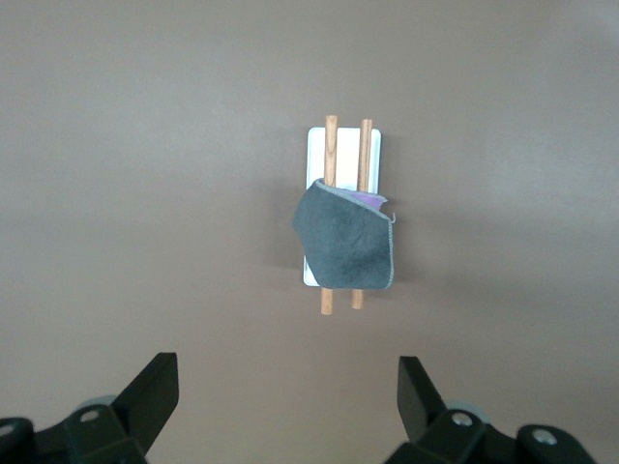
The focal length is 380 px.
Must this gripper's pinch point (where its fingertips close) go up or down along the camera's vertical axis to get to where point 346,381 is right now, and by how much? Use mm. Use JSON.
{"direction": "down", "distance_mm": 177}

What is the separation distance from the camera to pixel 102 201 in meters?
0.594

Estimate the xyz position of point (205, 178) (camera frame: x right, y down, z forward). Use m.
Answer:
(-0.165, -0.089, 0.577)

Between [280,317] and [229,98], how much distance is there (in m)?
0.348

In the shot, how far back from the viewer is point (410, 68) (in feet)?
1.745

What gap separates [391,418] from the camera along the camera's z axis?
2.031 ft

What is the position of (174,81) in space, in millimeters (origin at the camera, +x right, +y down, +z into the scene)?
(-206, -231, 557)

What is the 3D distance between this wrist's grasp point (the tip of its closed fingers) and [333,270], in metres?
0.297

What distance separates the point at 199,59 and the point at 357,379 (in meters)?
0.554

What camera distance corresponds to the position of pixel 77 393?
652 millimetres

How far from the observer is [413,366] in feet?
0.457

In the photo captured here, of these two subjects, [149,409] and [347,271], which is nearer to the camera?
[149,409]

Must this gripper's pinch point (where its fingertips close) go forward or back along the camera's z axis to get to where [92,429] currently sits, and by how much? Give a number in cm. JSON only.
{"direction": "back", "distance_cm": 6.4}

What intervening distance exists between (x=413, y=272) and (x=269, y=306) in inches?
9.22

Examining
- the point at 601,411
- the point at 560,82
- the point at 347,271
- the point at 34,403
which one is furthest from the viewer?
the point at 34,403

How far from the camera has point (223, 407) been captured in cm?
63.8

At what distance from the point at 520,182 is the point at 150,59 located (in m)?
0.577

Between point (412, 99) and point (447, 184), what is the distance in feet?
0.439

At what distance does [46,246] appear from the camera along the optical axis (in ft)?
2.007

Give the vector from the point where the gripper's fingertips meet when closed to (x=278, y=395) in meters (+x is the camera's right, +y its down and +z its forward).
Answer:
(-0.048, 0.206, 0.463)

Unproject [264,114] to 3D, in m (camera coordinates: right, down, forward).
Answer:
(-0.071, -0.181, 0.556)

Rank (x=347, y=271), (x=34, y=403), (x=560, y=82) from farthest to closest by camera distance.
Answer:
(x=34, y=403) → (x=560, y=82) → (x=347, y=271)

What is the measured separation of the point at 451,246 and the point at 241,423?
0.458 metres

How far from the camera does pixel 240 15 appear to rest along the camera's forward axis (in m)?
0.535

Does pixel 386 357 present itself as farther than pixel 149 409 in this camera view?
Yes

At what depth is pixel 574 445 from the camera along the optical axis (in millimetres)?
94

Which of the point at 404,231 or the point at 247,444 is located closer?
the point at 404,231
